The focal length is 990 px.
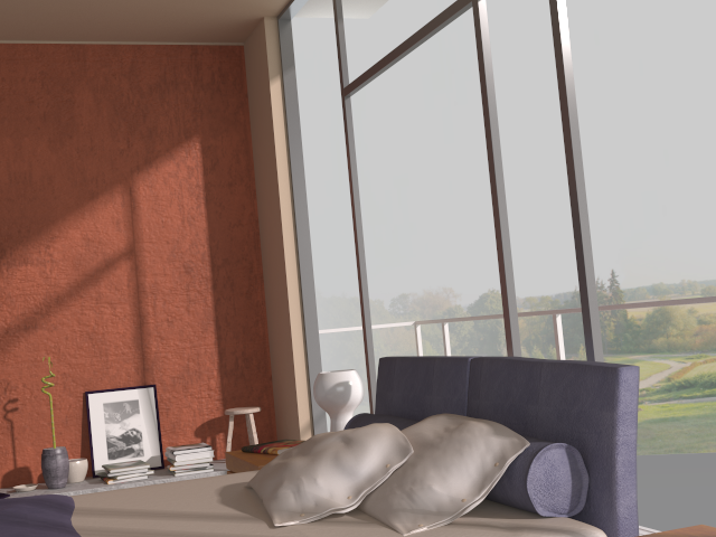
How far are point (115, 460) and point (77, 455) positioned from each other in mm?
252

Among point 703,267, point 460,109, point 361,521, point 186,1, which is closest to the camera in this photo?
point 361,521

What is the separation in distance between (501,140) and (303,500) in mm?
20876

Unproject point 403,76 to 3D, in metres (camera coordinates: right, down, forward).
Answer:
(1.09, -4.63, 23.92)

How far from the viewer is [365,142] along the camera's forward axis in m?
24.2

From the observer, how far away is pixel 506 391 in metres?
3.03

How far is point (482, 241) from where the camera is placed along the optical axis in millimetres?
23185

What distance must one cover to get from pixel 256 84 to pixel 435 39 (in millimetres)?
17599

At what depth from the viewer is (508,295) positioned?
3873 mm

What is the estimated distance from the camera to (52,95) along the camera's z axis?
21.5 ft

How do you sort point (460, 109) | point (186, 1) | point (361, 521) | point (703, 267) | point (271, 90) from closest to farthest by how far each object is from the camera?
point (361, 521) → point (186, 1) → point (271, 90) → point (703, 267) → point (460, 109)

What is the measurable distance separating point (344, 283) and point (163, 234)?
57.8ft

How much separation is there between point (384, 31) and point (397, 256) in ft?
18.0

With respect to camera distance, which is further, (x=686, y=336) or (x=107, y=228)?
(x=686, y=336)

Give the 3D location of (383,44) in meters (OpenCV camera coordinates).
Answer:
(0.61, -5.46, 24.12)

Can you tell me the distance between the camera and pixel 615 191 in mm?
22204

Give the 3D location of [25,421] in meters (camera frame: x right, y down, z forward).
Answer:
(-2.13, 0.98, 6.32)

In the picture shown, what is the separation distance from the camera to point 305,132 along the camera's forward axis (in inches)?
974

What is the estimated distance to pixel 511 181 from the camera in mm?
22984

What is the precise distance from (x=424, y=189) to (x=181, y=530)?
2117 centimetres

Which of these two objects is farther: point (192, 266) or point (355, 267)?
point (355, 267)

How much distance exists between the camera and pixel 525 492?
253 centimetres
